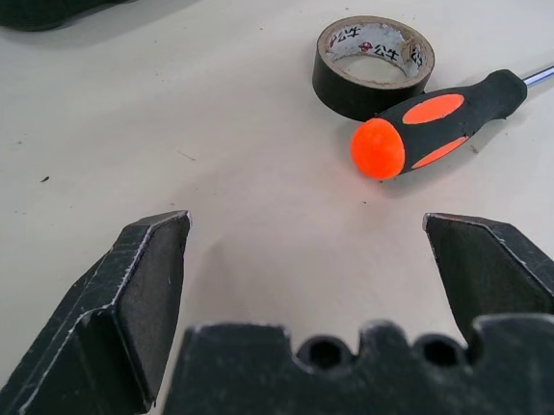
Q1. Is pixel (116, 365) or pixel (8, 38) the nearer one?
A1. Closer: pixel (116, 365)

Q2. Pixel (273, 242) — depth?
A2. Maybe 131 mm.

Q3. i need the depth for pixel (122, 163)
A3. About 144 mm from the camera.

